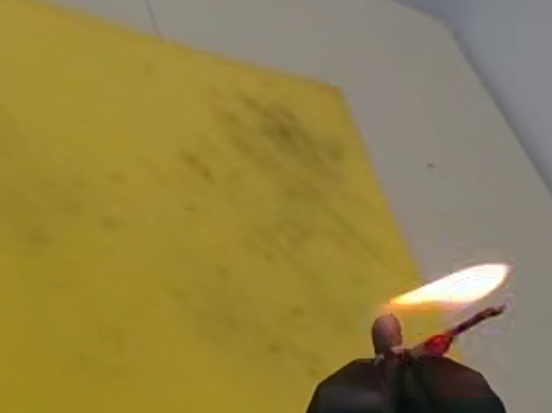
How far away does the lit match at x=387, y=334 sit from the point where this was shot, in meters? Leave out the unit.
0.105
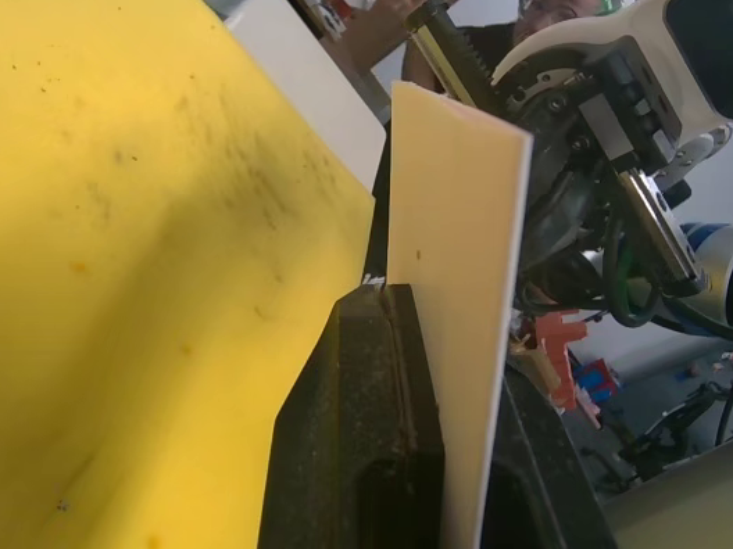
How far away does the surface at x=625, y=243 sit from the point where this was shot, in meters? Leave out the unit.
0.177
